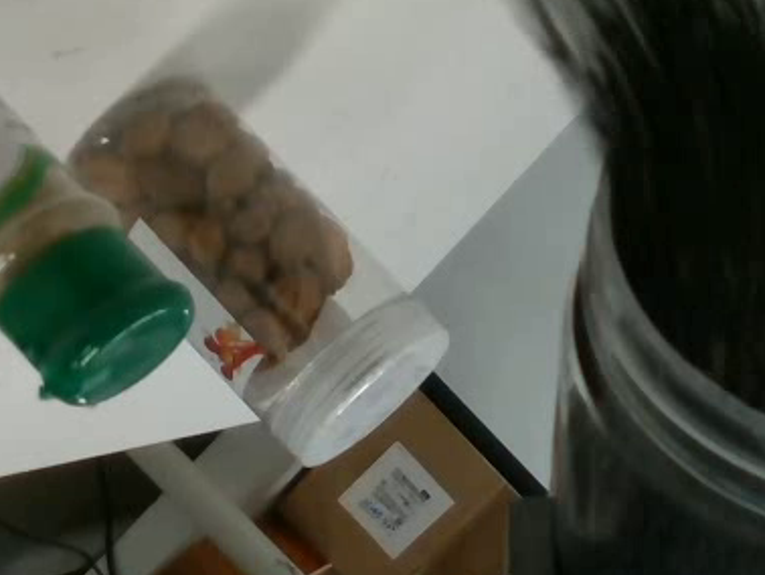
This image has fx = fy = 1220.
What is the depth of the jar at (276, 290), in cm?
38.4
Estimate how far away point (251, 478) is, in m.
1.298
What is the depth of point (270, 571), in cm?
120.4
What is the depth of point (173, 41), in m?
0.382
